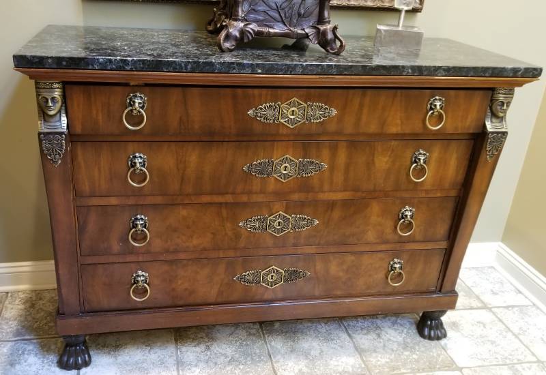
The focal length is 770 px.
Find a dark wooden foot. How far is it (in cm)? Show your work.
Position in the image: (235, 34)
Opposite edges: (218, 44), (254, 23)
Size in pixels = √((254 − 218)² + (44 − 23)²) = 42 px
Physical size ≈ 11.9 cm
Distance = focal length × physical size ÷ size in pixels = 770 × 11.9 ÷ 42 = 218.2 cm
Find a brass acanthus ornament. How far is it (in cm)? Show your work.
Position in the image: (292, 112)
Opposite edges: (247, 112), (336, 112)
Size in pixels = 336 − 247 = 89 px
Physical size ≈ 24.8 cm
Distance = focal length × physical size ÷ size in pixels = 770 × 24.8 ÷ 89 = 214.6 cm
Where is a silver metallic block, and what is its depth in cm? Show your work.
Position in the image: (399, 37)
Opposite edges: (375, 35), (422, 38)
Size in pixels = √((422 − 375)² + (38 − 35)²) = 47 px
Physical size ≈ 14.4 cm
Distance = focal length × physical size ÷ size in pixels = 770 × 14.4 ÷ 47 = 235.9 cm
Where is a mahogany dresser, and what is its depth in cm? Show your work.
Position in the image: (259, 177)
Opposite edges: (46, 185), (493, 169)
Size in pixels = √((493 − 46)² + (185 − 169)²) = 447 px
Physical size ≈ 129.9 cm
Distance = focal length × physical size ÷ size in pixels = 770 × 129.9 ÷ 447 = 223.8 cm
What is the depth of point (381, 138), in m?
2.260
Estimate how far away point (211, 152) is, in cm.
217.2
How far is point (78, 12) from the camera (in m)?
2.423
